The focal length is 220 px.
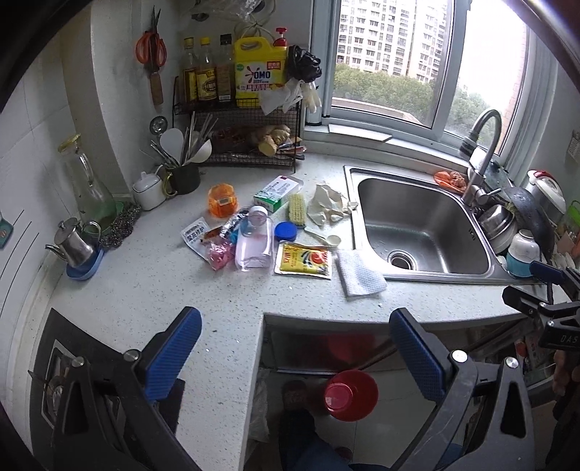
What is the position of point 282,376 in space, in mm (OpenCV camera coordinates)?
(-44, 568, 818)

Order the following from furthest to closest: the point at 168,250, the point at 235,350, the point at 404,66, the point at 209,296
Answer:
the point at 404,66 → the point at 168,250 → the point at 209,296 → the point at 235,350

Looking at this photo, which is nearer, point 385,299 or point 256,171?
point 385,299

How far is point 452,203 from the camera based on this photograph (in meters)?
0.556

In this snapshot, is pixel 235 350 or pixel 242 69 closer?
pixel 235 350

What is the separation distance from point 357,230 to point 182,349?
39.4 centimetres

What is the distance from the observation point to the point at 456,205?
0.545 metres

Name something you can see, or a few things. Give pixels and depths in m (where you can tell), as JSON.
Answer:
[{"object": "clear plastic bottle", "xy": [253, 242]}, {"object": "crumpled glove", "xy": [326, 204], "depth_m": 0.440}, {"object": "folded paper towel", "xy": [360, 273], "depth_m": 0.348}, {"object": "counter", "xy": [225, 290], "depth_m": 0.333}, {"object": "yellow sauce packet", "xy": [303, 260], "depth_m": 0.371}]

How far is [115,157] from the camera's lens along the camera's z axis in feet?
1.175

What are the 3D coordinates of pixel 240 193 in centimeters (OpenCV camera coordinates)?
(-12.1, -11.6, 50.1)

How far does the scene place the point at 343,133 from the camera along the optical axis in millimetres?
595

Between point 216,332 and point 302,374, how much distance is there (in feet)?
2.235

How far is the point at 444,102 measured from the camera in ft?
1.683

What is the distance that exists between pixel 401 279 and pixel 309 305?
17.0cm

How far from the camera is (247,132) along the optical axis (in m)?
0.576

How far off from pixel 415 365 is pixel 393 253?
610 millimetres

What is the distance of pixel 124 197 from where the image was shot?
433 mm

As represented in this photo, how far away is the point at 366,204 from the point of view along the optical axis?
0.636 metres
